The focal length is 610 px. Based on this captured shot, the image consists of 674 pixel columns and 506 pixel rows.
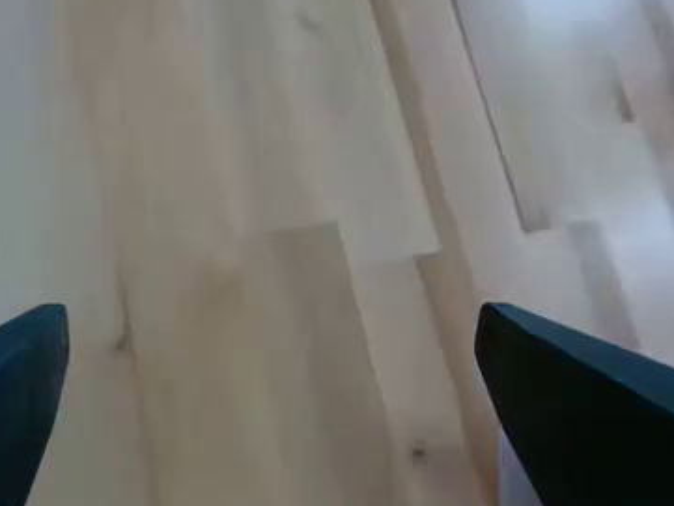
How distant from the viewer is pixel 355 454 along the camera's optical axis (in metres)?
0.232

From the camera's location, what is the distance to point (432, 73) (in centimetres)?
28.3

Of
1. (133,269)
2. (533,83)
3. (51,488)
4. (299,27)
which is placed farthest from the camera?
(533,83)

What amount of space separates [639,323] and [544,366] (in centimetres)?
23.1

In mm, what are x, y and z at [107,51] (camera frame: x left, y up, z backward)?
(88, 78, -221)

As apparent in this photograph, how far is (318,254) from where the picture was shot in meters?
0.242

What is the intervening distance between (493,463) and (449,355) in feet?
0.148

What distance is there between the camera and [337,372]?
235 mm

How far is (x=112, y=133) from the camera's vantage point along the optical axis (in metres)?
0.216

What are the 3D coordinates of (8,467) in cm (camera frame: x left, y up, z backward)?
(4.5, -3.0, -7.7)

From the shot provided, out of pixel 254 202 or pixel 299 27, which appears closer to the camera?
pixel 254 202

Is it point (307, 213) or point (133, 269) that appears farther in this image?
point (307, 213)

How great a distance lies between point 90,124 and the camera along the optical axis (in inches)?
8.39

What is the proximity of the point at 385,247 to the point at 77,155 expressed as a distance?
0.415 ft

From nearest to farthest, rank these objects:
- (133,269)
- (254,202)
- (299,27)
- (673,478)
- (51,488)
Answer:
(673,478), (51,488), (133,269), (254,202), (299,27)

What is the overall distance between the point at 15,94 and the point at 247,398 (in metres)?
0.139

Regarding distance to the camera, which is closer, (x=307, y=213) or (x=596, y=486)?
(x=596, y=486)

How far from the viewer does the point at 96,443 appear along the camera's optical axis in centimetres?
19.4

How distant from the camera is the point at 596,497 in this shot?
87mm

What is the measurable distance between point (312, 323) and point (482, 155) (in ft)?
0.372

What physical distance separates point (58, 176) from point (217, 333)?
0.265 feet

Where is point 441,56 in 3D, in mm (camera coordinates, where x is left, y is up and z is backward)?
(-46, 90, -287)

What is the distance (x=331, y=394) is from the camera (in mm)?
233
